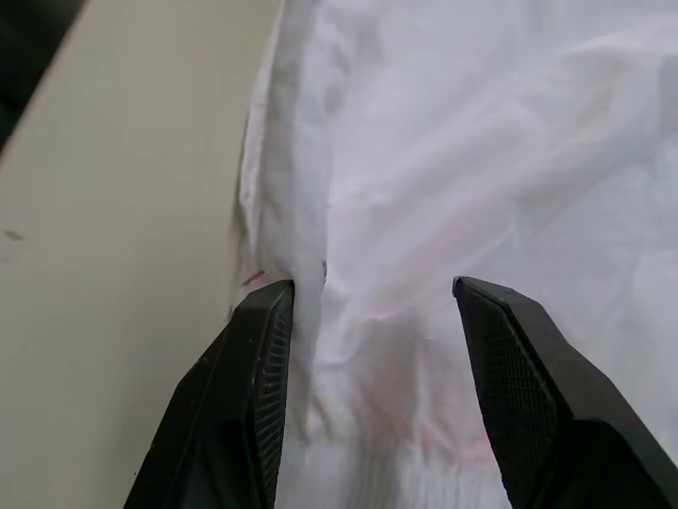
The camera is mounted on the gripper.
i need the depth for pixel 474,265
4.8 inches.
Which has the larger depth value, pixel 201,292 or pixel 557,363?
Pixel 201,292.
Is pixel 471,352 nearer the camera than pixel 243,396, or is it the reverse?
Pixel 243,396.
How far from the camera would you say pixel 530,454 is?
2.6 inches.
Camera distance of pixel 281,378?
3.2 inches.
